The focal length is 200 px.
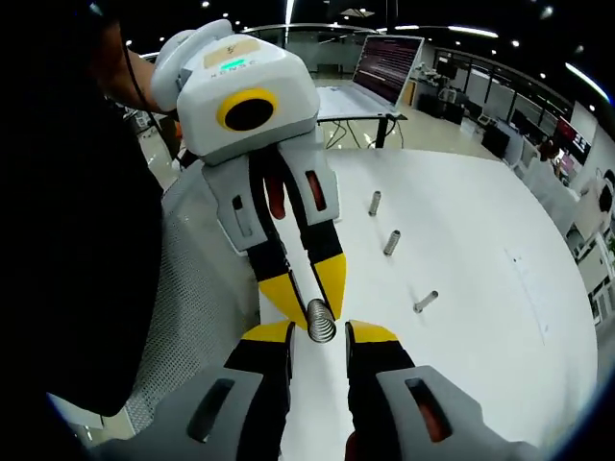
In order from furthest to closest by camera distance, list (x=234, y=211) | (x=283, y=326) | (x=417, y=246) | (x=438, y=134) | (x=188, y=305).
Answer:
(x=438, y=134)
(x=417, y=246)
(x=188, y=305)
(x=234, y=211)
(x=283, y=326)

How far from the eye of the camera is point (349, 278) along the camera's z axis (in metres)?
0.318

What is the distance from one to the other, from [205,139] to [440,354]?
1.201ft

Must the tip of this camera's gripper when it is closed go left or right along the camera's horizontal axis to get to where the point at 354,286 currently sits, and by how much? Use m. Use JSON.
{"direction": "right", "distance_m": 0.057}

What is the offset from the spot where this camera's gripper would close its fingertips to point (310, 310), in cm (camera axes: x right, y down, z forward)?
(-0.7, -0.9, 0.8)

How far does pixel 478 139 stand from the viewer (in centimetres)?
307.6

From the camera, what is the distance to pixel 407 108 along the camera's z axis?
3758mm

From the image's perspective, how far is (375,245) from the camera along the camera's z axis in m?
0.359

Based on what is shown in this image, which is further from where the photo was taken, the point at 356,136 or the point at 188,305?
the point at 356,136

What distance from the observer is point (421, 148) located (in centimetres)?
229.8

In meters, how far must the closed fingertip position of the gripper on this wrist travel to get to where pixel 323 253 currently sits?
0.050

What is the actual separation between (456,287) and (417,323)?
11.3 centimetres

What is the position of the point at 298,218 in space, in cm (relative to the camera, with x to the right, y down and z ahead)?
(-1.1, -1.1, 13.5)

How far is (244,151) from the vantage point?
113 millimetres

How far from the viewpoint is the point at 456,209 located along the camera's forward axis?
1.401 ft

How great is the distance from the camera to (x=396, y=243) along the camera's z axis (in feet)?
1.036

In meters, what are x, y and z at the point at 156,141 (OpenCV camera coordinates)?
(-3.110, -1.818, 2.745)

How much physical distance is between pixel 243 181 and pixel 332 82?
5.690 m

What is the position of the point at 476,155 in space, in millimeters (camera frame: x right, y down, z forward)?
(2731, -1354, 2456)

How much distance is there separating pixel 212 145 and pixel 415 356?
0.331 m

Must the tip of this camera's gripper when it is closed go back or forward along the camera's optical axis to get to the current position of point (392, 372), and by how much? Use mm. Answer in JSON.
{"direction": "back", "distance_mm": 68}

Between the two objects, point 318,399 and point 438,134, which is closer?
point 318,399

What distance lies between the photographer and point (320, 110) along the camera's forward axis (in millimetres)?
456

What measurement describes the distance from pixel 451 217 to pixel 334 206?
42.1 cm

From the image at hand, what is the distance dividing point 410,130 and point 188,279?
3517mm

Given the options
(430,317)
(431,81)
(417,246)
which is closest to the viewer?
(430,317)
